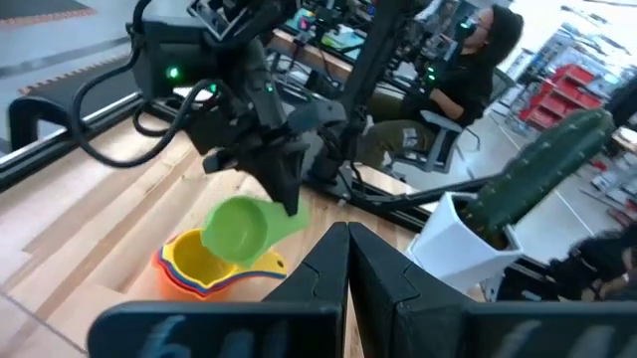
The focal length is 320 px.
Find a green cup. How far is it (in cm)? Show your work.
Pixel: (249, 223)
Endpoints: (234, 197), (269, 246)
Span in pixels = √((269 - 234)² + (246 - 197)²) = 60 px
Physical span ≈ 6.3 cm
Depth = focal length · physical span / span in pixels = 320 · 6.3 / 60 = 33.6 cm
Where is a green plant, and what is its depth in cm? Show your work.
Pixel: (567, 144)
Endpoints: (520, 152), (555, 186)
Span in pixels = √((555 - 520)² + (186 - 152)²) = 49 px
Physical span ≈ 6.3 cm
Depth = focal length · physical span / span in pixels = 320 · 6.3 / 49 = 41.1 cm
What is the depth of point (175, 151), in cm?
55.2
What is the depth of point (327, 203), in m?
0.626
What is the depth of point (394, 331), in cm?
6.1
